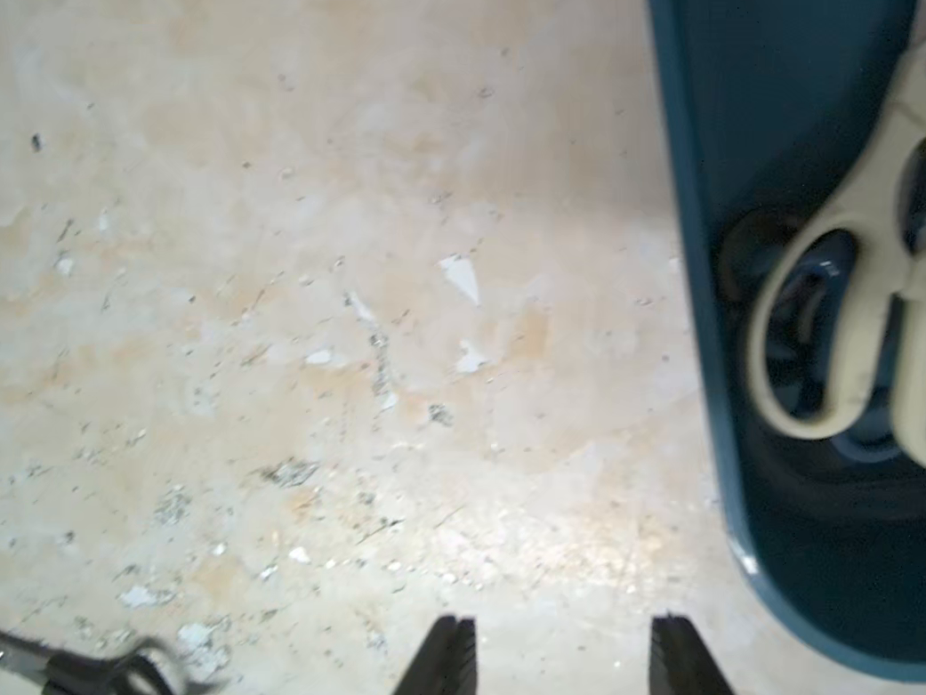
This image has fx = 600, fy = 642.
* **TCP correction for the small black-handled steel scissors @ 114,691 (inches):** left: 7.2; down: 6.1
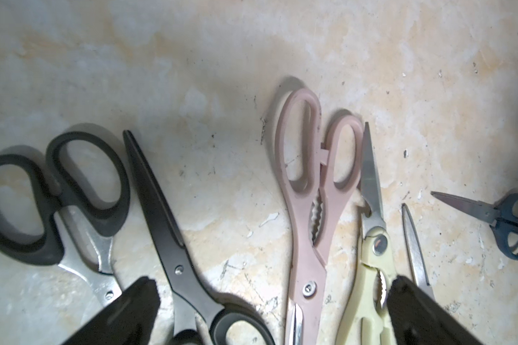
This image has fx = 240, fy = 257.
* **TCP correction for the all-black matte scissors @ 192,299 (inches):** left: 1.9; down: 1.8
